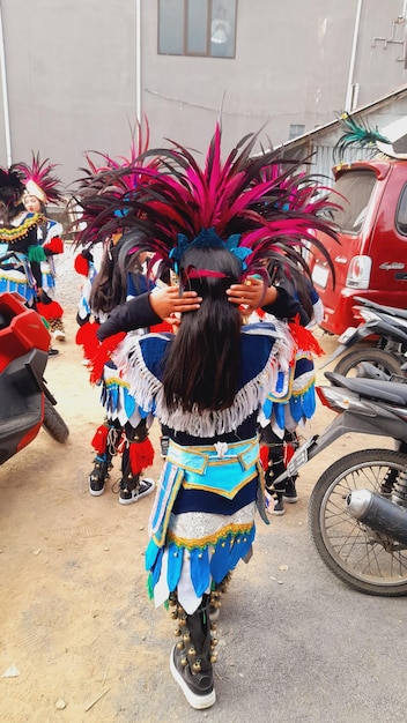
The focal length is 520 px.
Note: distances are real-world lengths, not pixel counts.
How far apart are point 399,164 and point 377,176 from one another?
21cm

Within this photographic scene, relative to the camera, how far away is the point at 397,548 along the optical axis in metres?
2.44

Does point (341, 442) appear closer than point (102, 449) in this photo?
No

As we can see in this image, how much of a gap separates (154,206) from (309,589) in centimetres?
195

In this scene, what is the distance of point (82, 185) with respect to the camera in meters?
2.82

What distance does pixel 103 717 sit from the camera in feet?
6.11

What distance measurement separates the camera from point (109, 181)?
162cm

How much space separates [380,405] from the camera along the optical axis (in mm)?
2404

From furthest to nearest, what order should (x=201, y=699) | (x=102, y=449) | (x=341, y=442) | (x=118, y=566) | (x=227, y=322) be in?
(x=341, y=442)
(x=102, y=449)
(x=118, y=566)
(x=201, y=699)
(x=227, y=322)

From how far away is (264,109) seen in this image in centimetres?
1290

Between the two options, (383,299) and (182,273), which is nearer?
(182,273)

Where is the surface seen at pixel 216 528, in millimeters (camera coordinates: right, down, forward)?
(45, 568, 1778)

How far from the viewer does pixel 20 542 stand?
2830 millimetres

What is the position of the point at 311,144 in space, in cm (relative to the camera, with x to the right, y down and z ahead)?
(199, -399, 964)

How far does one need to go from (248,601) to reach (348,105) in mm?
13316

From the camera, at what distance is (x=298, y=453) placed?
100.0 inches

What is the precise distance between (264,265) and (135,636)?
164cm

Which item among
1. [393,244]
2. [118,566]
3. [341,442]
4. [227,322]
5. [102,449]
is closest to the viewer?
[227,322]

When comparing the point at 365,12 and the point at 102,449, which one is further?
the point at 365,12

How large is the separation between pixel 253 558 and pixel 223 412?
54.6 inches

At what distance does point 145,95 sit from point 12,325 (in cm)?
1117

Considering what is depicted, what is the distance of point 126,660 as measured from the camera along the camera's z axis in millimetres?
2100

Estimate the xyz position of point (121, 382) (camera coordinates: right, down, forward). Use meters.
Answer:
(-0.47, 0.12, 2.99)
